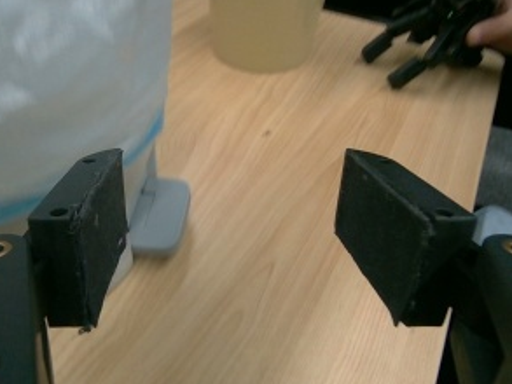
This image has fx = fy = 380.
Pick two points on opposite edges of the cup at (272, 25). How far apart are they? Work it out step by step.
True span ≈ 12.8 cm
Edges: (212, 25), (315, 25)
Span in the image = 315 − 212 = 103 px
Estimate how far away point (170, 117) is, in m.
0.421
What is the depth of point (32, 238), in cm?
7.7
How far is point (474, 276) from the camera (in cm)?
7.2
